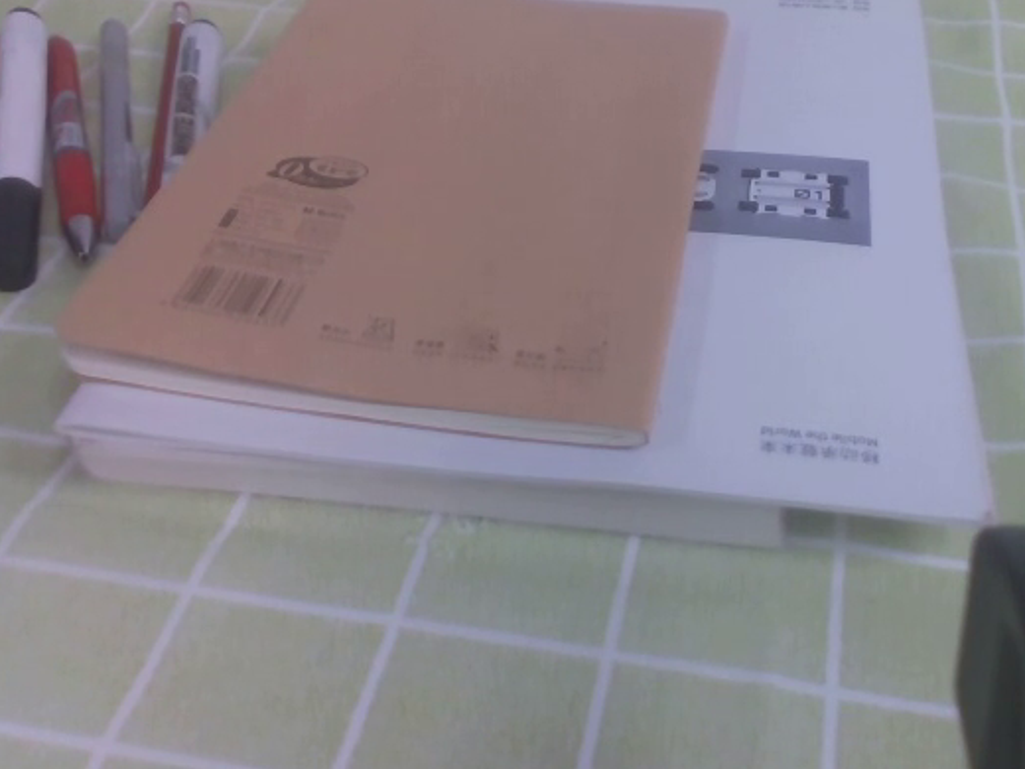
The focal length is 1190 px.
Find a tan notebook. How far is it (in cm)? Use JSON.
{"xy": [426, 223], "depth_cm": 32.2}
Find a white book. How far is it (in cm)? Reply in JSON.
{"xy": [815, 391], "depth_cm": 28.7}
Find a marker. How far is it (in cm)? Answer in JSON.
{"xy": [22, 36], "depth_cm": 41.8}
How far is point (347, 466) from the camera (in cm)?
27.2
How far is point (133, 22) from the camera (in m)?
0.477
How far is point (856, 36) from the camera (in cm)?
42.1
